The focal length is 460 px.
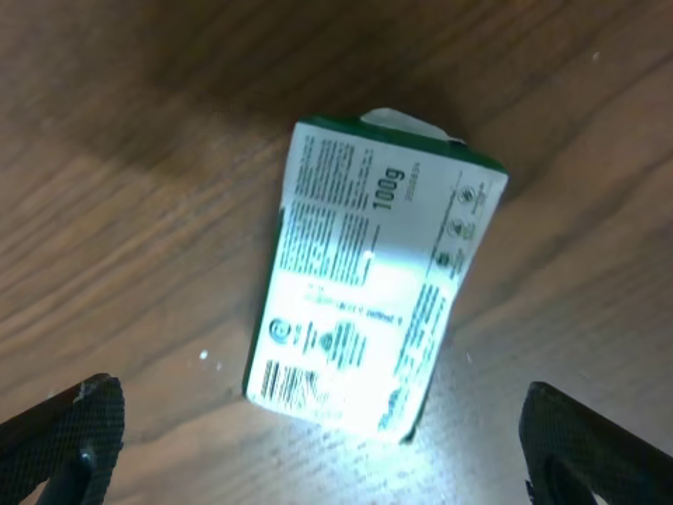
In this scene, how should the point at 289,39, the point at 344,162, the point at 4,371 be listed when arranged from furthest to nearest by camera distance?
the point at 4,371
the point at 289,39
the point at 344,162

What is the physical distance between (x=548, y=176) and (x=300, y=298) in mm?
86

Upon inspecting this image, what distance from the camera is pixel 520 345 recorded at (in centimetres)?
15.8

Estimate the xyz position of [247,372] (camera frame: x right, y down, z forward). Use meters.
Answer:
(-0.027, 0.037, 0.138)

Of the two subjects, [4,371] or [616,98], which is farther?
[4,371]

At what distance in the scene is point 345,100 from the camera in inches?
5.51

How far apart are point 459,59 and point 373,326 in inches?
3.25

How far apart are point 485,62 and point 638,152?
0.179ft

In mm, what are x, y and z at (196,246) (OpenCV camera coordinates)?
(-48, -2, 154)

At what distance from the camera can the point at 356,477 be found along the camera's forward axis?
174 mm

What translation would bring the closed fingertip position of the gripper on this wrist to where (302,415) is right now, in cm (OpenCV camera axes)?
(-0.6, 1.5, 4.2)

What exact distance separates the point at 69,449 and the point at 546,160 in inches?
5.64

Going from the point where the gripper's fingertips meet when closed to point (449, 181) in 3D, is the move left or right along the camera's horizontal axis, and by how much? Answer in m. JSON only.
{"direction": "right", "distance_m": 0.033}

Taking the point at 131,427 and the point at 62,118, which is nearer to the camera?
the point at 62,118

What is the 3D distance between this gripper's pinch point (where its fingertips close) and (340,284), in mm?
40

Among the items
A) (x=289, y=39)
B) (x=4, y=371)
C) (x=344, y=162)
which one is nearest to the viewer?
(x=344, y=162)

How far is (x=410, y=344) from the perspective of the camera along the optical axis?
0.13 m

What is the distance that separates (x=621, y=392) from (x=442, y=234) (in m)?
0.10

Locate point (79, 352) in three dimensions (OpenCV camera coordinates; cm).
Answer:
(-9.6, 3.8, 16.5)

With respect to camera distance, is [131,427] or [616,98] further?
[131,427]

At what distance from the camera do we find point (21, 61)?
14.0 cm

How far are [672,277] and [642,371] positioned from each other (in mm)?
34

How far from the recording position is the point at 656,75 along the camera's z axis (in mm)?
136

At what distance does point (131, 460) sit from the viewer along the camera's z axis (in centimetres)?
17.7

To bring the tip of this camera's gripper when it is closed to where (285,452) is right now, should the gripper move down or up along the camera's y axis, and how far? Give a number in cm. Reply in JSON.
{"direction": "down", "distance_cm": 4.2}

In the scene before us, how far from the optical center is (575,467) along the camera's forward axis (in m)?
0.08

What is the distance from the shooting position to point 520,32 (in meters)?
0.13
